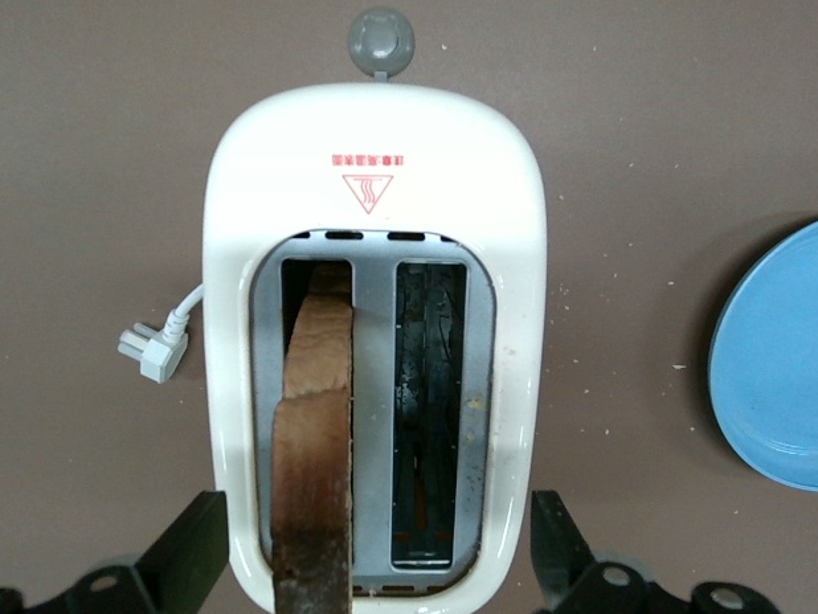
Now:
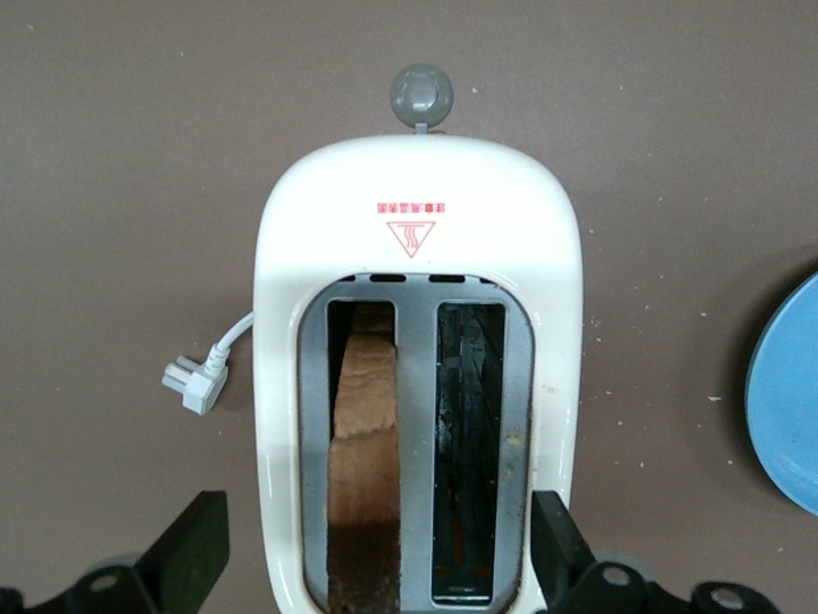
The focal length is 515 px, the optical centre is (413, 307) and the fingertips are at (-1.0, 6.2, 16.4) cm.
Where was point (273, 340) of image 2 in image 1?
[223, 300]
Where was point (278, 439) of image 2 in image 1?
[231, 404]
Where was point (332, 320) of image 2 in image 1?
[287, 280]
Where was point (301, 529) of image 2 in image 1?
[256, 496]
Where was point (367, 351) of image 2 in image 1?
[322, 311]
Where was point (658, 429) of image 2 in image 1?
[623, 397]
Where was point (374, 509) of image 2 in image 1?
[320, 471]
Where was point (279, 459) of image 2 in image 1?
[232, 424]
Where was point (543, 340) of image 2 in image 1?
[505, 302]
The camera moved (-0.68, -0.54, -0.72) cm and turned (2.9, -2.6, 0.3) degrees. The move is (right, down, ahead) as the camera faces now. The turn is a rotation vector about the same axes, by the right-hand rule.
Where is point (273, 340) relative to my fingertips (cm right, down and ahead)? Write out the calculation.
Match in image 1: (223, 300)
Lens distortion: small
Corrected for the turn = (223, 300) rotated by (-2.9, 2.6, -0.3) degrees = (249, 327)
Disparity in x = 249 − 273 = -24 px
Pixels from centre = 249 − 413 = -164 px
Depth = (focal length × move right − pixels from centre × move ahead) / disparity = (515 × (-0.68) − (-164) × (-0.72)) / (-24) = (-350.2 − 118.08) / (-24) = -468.28 / (-24) = 19.5 cm
Right of the camera = (x − centre x) × depth / focal length = (273 − 413) × 19.5 / 515 = -5.3 cm
Down from the camera = (y − centre y) × depth / focal length = (340 − 307) × 19.5 / 515 = 1.2 cm
Offset = (right, down, depth) − fingertips = (-5.3, 1.2, 19.5) − (-1.0, 6.2, 16.4) = (-4.3, -5.0, 3.1) cm
Would the fingertips close on that exact spot? no
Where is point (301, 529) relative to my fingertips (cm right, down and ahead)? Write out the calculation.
Match in image 1: (256, 496)
Lens distortion: small
Corrected for the turn = (256, 496) rotated by (-2.9, 2.6, -0.3) degrees = (279, 524)
Disparity in x = 279 − 301 = -22 px
Pixels from centre = 279 − 413 = -134 px
Depth = (focal length × move right − pixels from centre × move ahead) / disparity = (515 × (-0.68) − (-134) × (-0.72)) / (-22) = (-350.2 − 96.48) / (-22) = -446.68 / (-22) = 20.3 cm
Right of the camera ≈ -4.5 cm
Down from the camera ≈ 8.9 cm
Offset = (right, down, depth) − fingertips = (-4.5, 8.9, 20.3) − (-1.0, 6.2, 16.4) = (-3.5, 2.7, 3.9) cm
Would the fingertips close on that exact spot? no
